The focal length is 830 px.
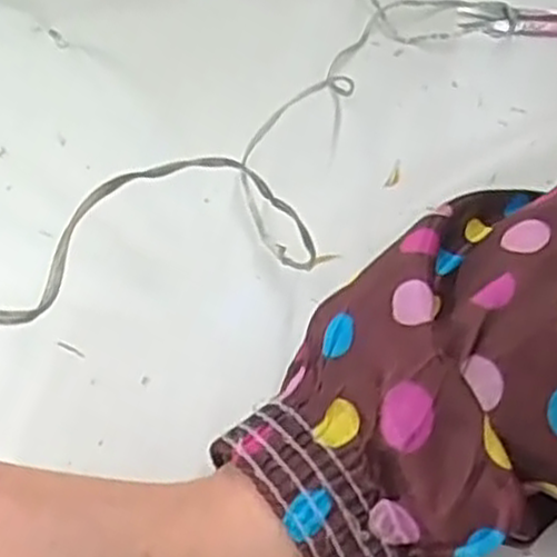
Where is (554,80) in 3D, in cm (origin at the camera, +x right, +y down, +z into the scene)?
(15.2, -10.9, 45.6)

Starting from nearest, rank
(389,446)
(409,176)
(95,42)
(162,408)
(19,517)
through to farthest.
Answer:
(19,517) → (389,446) → (162,408) → (409,176) → (95,42)

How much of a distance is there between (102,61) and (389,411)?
288 millimetres

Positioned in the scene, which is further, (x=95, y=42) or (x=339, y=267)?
(x=95, y=42)

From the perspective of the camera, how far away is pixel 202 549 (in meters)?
0.229

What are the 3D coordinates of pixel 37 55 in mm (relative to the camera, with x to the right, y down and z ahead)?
(-131, -121, 441)

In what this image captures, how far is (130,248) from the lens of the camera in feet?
1.165

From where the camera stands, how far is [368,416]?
243 millimetres

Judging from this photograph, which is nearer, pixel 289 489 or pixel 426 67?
pixel 289 489

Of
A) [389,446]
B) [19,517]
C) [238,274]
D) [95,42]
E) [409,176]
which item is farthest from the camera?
[95,42]

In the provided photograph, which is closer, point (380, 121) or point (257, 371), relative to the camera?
point (257, 371)

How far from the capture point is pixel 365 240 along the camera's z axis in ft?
1.217

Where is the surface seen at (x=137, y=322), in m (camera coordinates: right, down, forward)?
(-0.057, 0.018, 0.335)

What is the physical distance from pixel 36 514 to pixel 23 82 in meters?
0.276

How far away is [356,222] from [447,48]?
5.87 inches

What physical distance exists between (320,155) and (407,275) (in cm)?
16.2

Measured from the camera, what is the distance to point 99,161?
396 millimetres

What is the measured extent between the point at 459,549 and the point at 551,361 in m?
0.068

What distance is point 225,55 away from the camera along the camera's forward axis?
0.474 m

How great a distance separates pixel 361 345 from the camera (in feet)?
0.849

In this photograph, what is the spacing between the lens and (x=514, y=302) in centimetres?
27.3

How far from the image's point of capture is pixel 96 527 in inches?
8.57

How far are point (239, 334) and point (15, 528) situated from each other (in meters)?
0.144
